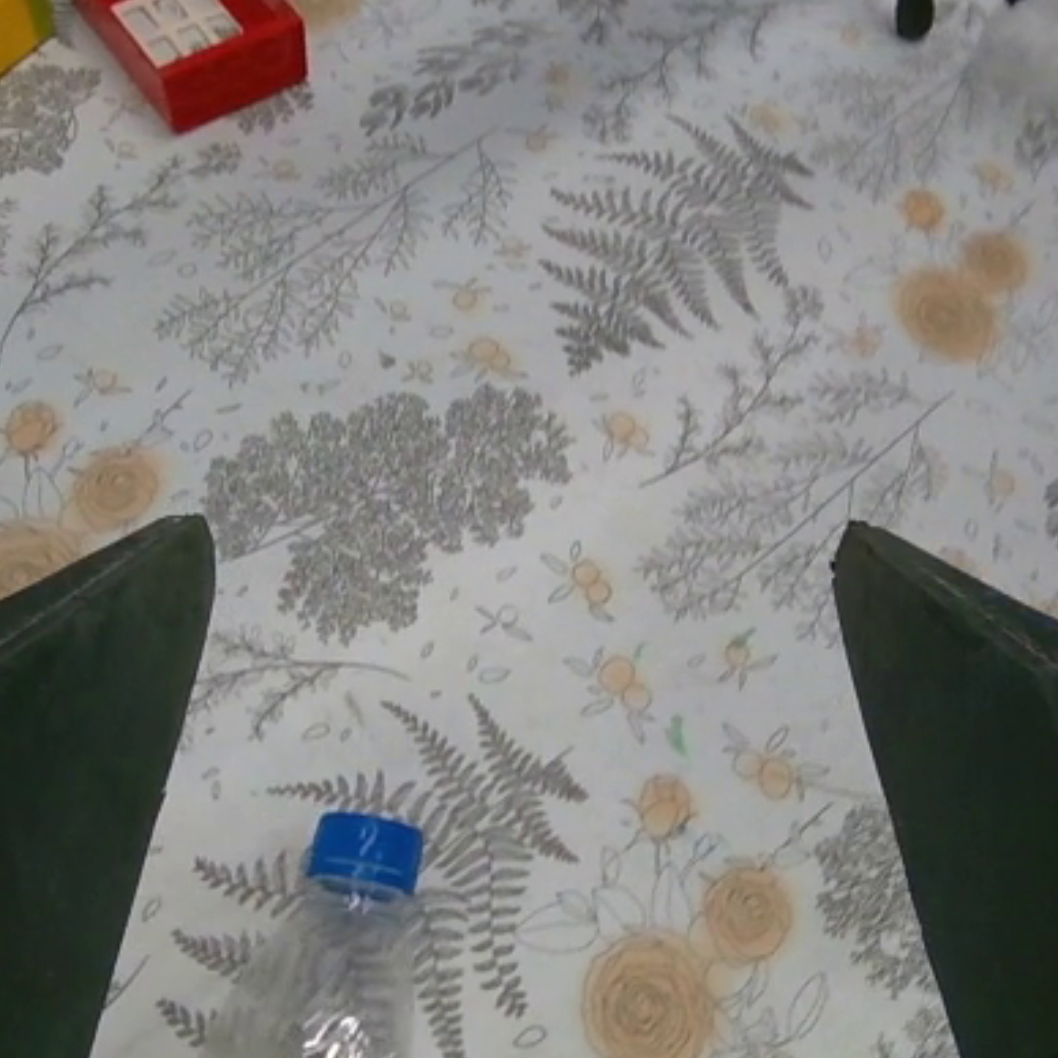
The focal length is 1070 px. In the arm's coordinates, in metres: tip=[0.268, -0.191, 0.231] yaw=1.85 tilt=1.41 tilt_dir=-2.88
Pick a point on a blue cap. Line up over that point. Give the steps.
Blue cap: at (358, 846)
Going straight down, the gripper lands at: (442, 821)
Gap right in the picture ≈ -0.024 m
Gap up in the picture ≈ -0.015 m
Picture right, in the arm's axes = (cos(yaw), sin(yaw)) = (cos(1.85), sin(1.85)) = (-0.276, 0.961)
Picture up, in the arm's axes = (-sin(yaw), cos(yaw)) = (-0.961, -0.276)
Move = gap right × picture right + gap up × picture up = -0.024 × (-0.276, 0.961) + (-0.015) × (-0.961, -0.276) = (0.021, -0.019) m
New position = tip + move = (0.268, -0.191) + (0.021, -0.019) = (0.289, -0.210) m
Distance to move = √(0.021² + (-0.019)²) = 0.028 m
Lined up before the move (within 0.02 m)? 0.028 ≥ 0.02, so no
